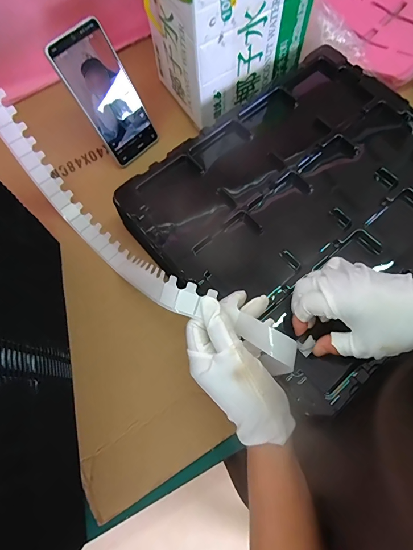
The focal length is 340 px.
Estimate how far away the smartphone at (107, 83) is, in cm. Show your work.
Opposite edges: (67, 31), (143, 153)
Actual span parallel to the image plane ≈ 19.3 cm
Apparent span = √((143 − 67)² + (153 − 31)²) = 144 px
Depth = focal length × actual span ÷ apparent span = 340 × 19.3 ÷ 144 = 45.6 cm
